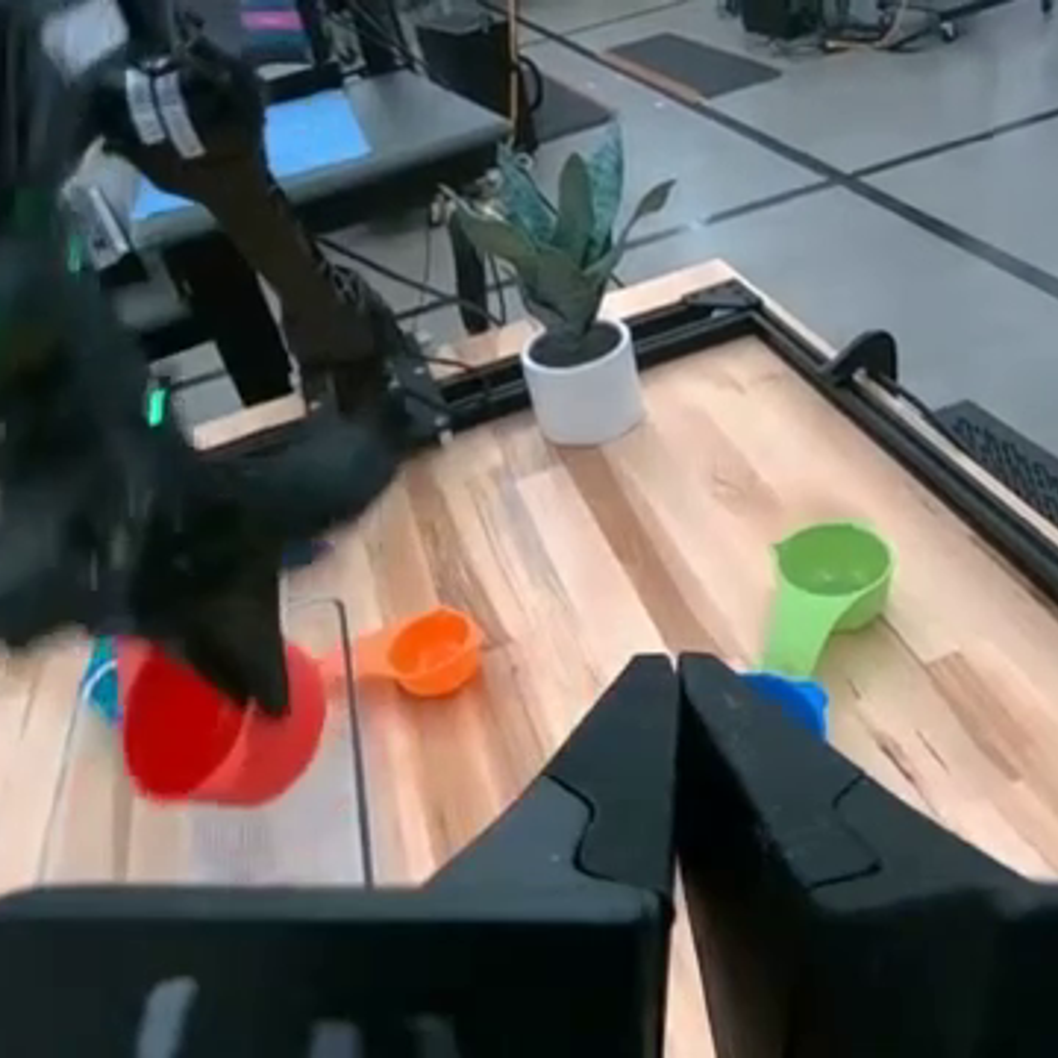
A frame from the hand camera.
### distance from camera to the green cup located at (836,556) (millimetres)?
619

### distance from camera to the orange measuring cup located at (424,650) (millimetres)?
642

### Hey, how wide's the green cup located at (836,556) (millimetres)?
67

